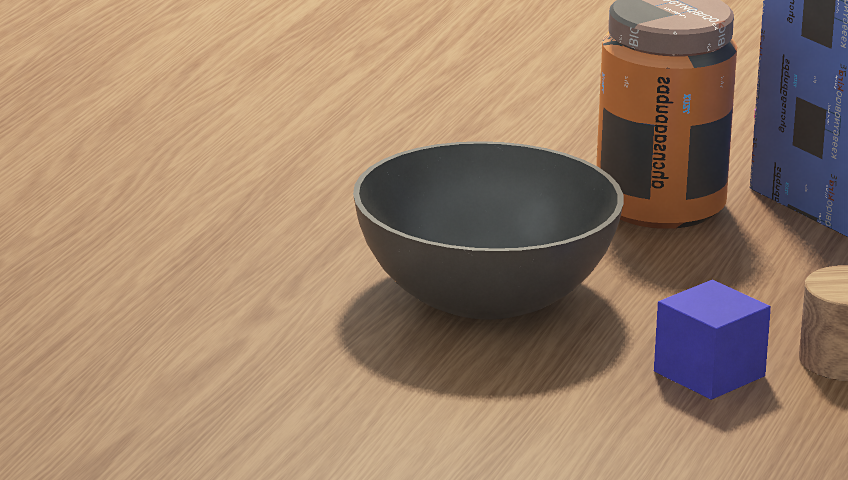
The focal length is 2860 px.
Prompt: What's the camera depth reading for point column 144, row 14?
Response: Looks like 1.83 m.

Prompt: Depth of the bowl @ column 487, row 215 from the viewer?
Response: 1.50 m or so.

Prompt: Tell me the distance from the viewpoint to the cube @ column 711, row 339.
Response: 1.35 m.

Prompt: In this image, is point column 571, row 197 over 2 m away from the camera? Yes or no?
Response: no

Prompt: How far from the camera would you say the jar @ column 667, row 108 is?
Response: Depth: 1.51 m.

